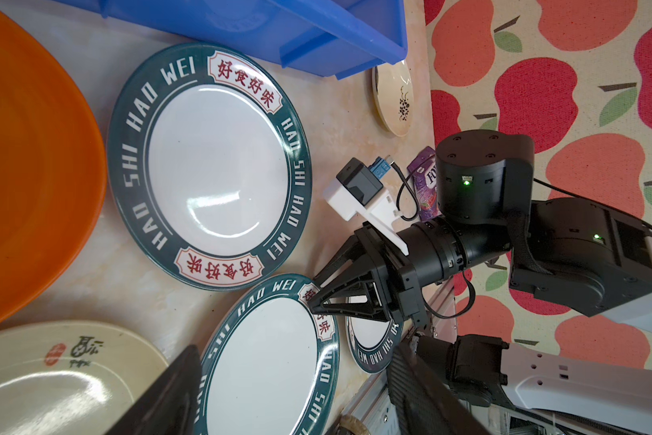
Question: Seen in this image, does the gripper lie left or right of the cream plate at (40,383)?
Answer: Right

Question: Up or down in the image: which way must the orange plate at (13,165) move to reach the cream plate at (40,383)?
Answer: Down

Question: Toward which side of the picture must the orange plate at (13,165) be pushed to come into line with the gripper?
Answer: Right

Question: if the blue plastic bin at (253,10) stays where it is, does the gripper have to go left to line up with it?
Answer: Yes

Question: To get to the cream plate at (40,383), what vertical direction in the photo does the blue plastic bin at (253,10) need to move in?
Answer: Down

